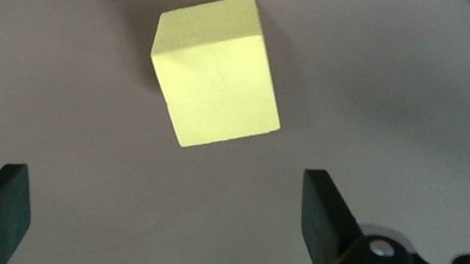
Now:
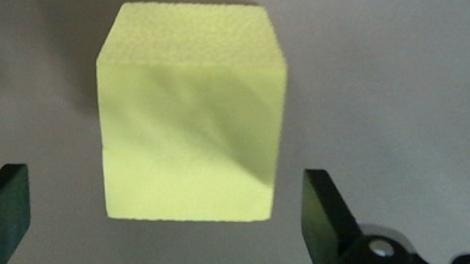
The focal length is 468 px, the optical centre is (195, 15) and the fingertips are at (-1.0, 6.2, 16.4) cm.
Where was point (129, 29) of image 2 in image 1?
[166, 30]
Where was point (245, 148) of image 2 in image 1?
[252, 87]
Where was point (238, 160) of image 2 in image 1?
[250, 95]
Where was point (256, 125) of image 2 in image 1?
[254, 72]
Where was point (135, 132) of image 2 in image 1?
[183, 91]
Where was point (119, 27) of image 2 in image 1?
[160, 30]
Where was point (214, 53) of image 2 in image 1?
[218, 34]
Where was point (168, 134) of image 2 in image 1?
[203, 89]
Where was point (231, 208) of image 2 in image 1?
[254, 126]
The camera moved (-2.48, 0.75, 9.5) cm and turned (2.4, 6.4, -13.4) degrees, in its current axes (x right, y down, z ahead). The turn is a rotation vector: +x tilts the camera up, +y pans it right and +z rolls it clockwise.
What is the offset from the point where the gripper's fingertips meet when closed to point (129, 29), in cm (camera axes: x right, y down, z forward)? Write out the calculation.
In image 1: (166, 30)
Lens distortion: small
Without the rotation = (166, 30) rotated by (-2.4, -6.4, 13.4) degrees = (108, 36)
Parallax in x = 108 − 129 = -21 px
Pixels from centre = 108 − 195 = -87 px
Depth = (focal length × move right − pixels from centre × move ahead) / parallax = (468 × (-2.48) − (-87) × 9.5) / (-21) = (-1160.64 − (-826.5)) / (-21) = -334.14 / (-21) = 15.9 cm
Right of the camera = (x − centre x) × depth / focal length = (129 − 195) × 15.9 / 468 = -2.2 cm
Down from the camera = (y − centre y) × depth / focal length = (29 − 15) × 15.9 / 468 = 0.5 cm
Offset = (right, down, depth) − fingertips = (-2.2, 0.5, 15.9) − (-1.0, 6.2, 16.4) = (-1.2, -5.7, -0.5) cm
Would closing now pinch that exact spot? no
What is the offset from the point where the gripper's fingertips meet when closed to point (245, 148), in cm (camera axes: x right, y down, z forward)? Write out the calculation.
In image 1: (252, 87)
Lens distortion: small
Without the rotation = (252, 87) rotated by (-2.4, -6.4, 13.4) degrees = (180, 112)
Parallax in x = 180 − 245 = -65 px
Pixels from centre = 180 − 195 = -15 px
Depth = (focal length × move right − pixels from centre × move ahead) / parallax = (468 × (-2.48) − (-15) × 9.5) / (-65) = (-1160.64 − (-142.5)) / (-65) = -1018.14 / (-65) = 15.7 cm
Right of the camera = (x − centre x) × depth / focal length = (245 − 195) × 15.7 / 468 = 1.7 cm
Down from the camera = (y − centre y) × depth / focal length = (148 − 15) × 15.7 / 468 = 4.5 cm
Offset = (right, down, depth) − fingertips = (1.7, 4.5, 15.7) − (-1.0, 6.2, 16.4) = (2.7, -1.7, -0.7) cm
Would closing now pinch that exact spot? maybe
